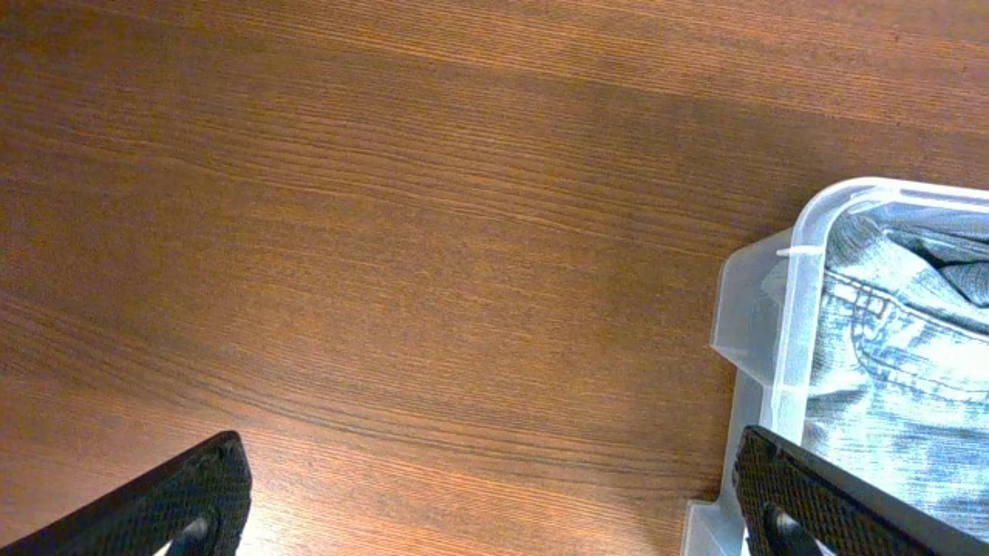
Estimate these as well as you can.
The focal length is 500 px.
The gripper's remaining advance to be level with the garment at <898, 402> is 11.0 cm.
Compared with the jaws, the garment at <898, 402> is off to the right.
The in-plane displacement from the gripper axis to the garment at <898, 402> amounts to 18.7 cm to the right and 7.9 cm down.
